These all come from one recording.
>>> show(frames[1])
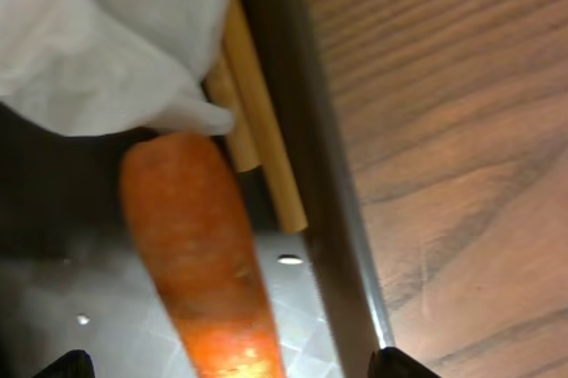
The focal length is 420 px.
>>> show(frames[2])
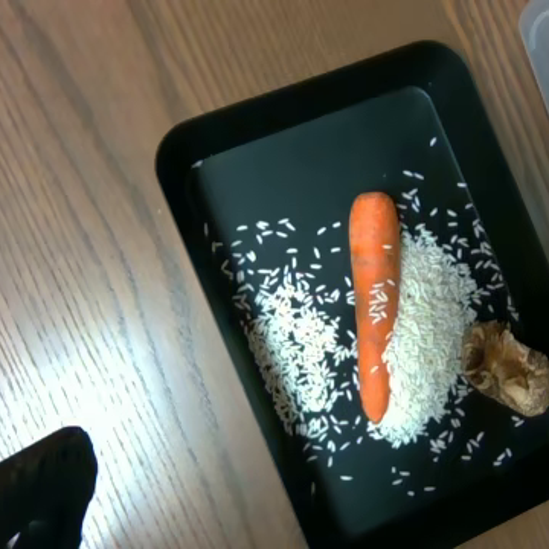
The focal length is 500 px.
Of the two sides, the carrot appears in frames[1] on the left.
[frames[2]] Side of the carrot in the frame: right.
